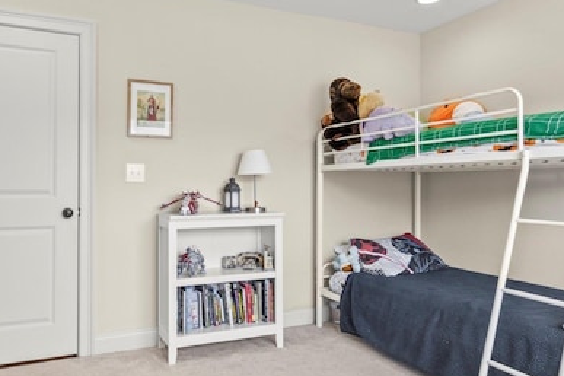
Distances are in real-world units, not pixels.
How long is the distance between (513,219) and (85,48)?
8.10 feet

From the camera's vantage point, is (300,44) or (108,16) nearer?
(108,16)

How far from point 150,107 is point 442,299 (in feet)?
6.83

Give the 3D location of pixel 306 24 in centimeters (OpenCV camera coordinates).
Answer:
(17, -124, 354)

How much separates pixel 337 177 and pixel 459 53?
1326 millimetres

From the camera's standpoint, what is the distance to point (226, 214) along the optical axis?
2.89 metres

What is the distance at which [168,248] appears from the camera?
8.88ft

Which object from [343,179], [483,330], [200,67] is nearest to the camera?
[483,330]

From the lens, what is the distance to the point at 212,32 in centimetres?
316

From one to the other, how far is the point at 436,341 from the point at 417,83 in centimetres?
229

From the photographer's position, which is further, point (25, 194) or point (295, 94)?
point (295, 94)

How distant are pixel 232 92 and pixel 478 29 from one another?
6.13ft

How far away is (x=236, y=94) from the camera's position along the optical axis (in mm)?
3264

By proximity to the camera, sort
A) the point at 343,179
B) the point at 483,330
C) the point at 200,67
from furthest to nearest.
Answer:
1. the point at 343,179
2. the point at 200,67
3. the point at 483,330

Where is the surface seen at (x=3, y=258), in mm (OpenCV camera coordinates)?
(-1615, 411, 2528)

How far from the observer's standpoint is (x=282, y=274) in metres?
3.10

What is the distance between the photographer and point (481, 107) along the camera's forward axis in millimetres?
3167

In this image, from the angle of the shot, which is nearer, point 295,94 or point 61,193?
point 61,193

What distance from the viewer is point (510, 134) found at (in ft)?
7.71

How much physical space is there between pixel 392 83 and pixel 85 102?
246 centimetres

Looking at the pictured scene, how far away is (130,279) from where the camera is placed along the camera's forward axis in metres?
2.89

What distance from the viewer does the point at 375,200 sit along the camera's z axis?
3863 millimetres

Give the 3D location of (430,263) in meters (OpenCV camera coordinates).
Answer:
(1.05, 0.54, 3.49)
